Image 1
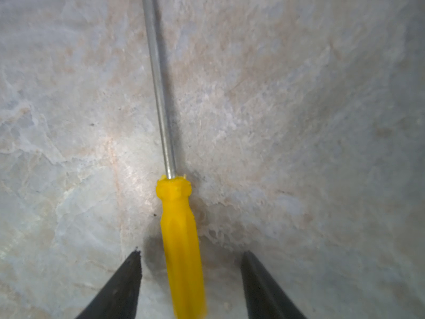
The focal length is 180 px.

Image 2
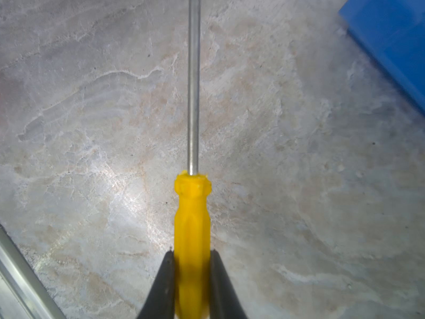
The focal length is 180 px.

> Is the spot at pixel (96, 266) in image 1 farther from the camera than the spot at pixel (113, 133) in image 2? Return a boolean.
False
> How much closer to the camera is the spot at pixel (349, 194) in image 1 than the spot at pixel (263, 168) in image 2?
3.1 in.
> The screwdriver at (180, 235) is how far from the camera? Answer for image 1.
About 3.2 in.
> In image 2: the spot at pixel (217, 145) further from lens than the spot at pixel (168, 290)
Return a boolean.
True
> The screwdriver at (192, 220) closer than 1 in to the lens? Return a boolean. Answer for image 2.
False
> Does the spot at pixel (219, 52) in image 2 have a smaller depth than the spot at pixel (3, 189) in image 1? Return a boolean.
False
